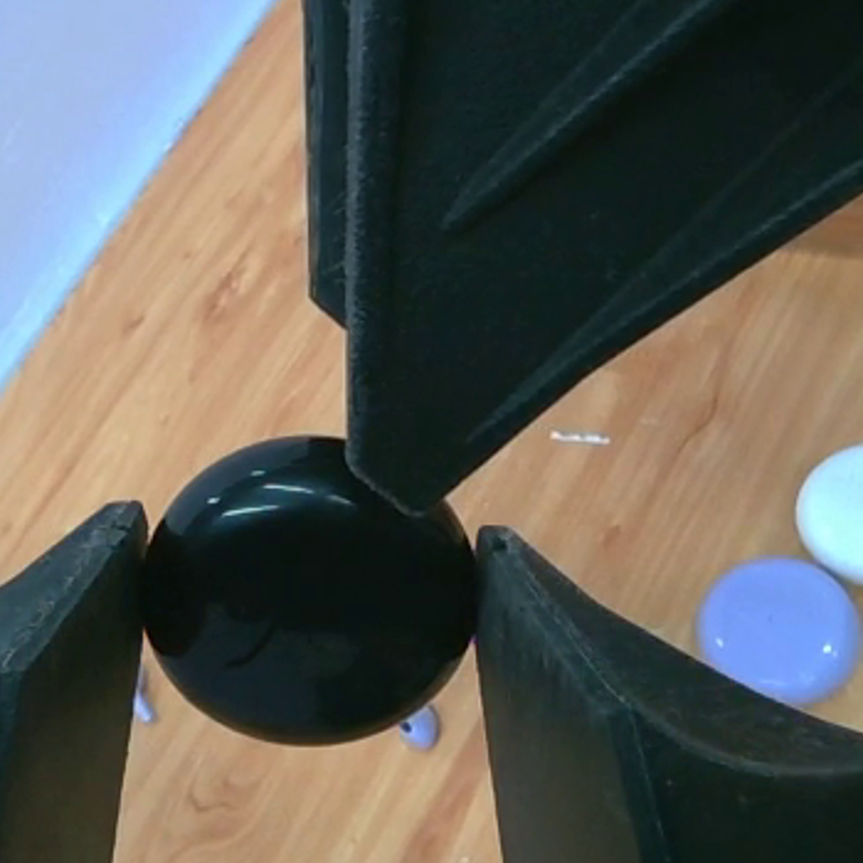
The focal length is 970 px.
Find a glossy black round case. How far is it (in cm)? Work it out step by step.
Location: (304, 590)
Edges: (167, 509), (443, 686)
Span in the image = sqrt((443 - 167)^2 + (686 - 509)^2) = 328 px
Physical span: about 4.6 cm
Distance = focal length * physical span / span in the image = 970 * 4.6 / 328 = 13.6 cm
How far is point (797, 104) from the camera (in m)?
0.10
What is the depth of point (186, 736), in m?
0.44
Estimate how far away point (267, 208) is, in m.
0.61
